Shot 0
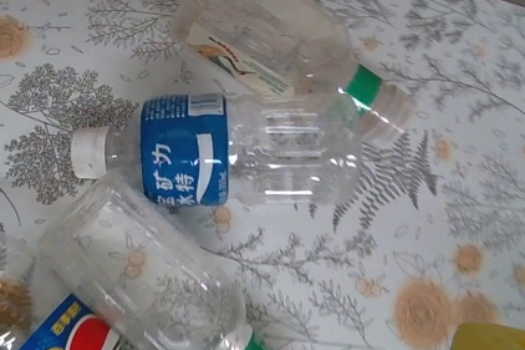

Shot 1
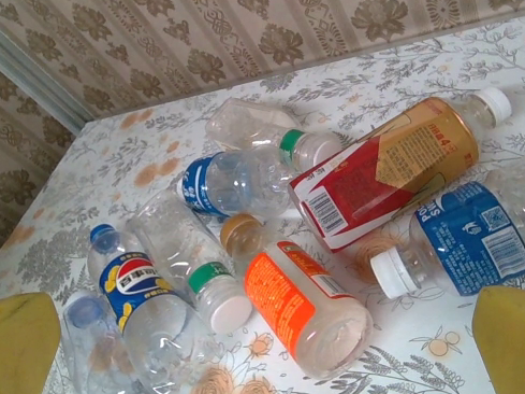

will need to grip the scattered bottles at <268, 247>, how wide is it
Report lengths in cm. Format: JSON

{"estimate_cm": 5.4}

